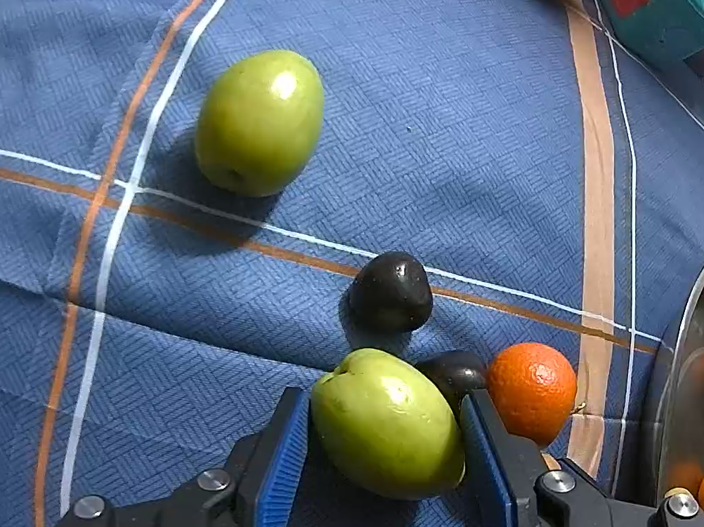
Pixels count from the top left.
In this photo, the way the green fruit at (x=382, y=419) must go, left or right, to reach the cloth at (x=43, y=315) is left.
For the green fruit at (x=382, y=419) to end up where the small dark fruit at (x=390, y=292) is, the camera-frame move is 0.3 centimeters right, 3.3 centimeters up and 2.6 centimeters forward.
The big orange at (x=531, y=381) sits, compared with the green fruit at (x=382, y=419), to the right in the photo.
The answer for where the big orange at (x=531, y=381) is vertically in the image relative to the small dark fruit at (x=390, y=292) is down.
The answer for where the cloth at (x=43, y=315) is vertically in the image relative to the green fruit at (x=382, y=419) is up.
